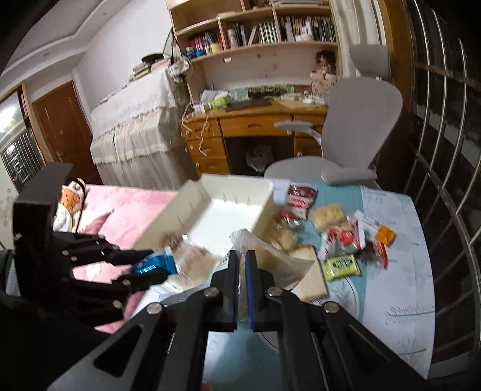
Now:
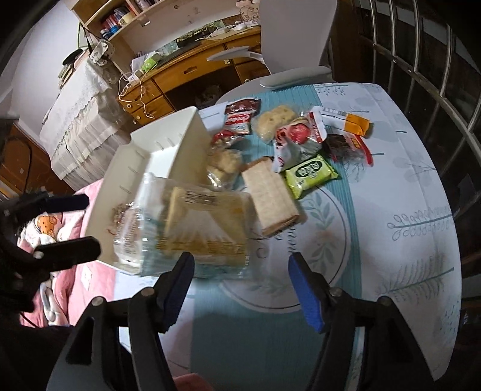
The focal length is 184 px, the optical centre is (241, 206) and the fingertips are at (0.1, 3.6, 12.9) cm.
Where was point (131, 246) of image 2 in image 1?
[184, 276]
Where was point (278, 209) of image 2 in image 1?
[312, 286]
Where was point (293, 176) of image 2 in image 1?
[330, 265]
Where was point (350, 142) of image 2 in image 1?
[376, 248]
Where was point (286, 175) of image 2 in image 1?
[326, 263]
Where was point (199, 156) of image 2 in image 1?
[264, 224]
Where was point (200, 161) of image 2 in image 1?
[264, 229]
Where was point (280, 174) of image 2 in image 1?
[323, 261]
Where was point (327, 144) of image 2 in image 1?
[361, 250]
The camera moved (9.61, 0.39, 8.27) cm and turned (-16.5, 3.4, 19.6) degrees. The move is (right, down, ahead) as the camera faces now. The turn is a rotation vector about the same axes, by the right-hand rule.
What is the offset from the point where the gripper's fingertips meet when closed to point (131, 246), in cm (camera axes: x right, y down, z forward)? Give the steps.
In image 1: (184, 276)
Lens distortion: too large to triangulate
Depth ≈ 27.7 cm
Right of the camera ≈ -19.3 cm
Down from the camera ≈ 7.0 cm
Offset = (right, down, depth) - fingertips = (-19.3, 7.0, 27.7) - (0.1, 3.6, 12.9) = (-19.4, 3.4, 14.8) cm
Would closing now pinch that exact spot? no
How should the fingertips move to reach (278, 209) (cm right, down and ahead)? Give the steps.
In image 1: (312, 286)
Lens distortion: too large to triangulate
Depth ≈ 25.0 cm
Right of the camera = (x - centre x) * depth / focal length = (278 - 241) * 25.0 / 184 = 5.0 cm
Down from the camera = (y - centre y) * depth / focal length = (209 - 206) * 25.0 / 184 = 0.4 cm
Offset = (right, down, depth) - fingertips = (5.0, 0.4, 25.0) - (0.1, 3.6, 12.9) = (4.9, -3.2, 12.1) cm
Would closing now pinch that exact spot? no
